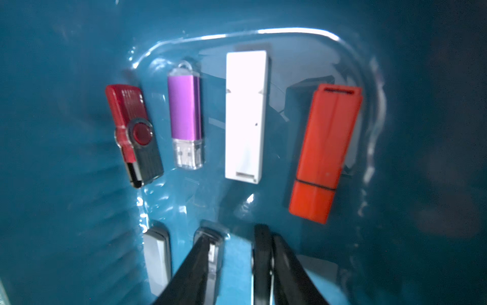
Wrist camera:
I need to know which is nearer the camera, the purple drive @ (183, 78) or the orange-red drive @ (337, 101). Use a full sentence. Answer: Of the purple drive @ (183, 78) and the orange-red drive @ (337, 101), the shallower in depth is the orange-red drive.
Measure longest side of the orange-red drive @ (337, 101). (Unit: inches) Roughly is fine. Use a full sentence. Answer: The true length of the orange-red drive @ (337, 101), not its pixel size, is 2 in.
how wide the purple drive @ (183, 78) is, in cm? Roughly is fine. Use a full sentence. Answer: Edge to edge, the purple drive @ (183, 78) spans 2 cm.
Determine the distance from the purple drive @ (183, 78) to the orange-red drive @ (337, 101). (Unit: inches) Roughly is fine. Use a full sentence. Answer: The estimated distance from the orange-red drive @ (337, 101) to the purple drive @ (183, 78) is 3 in.
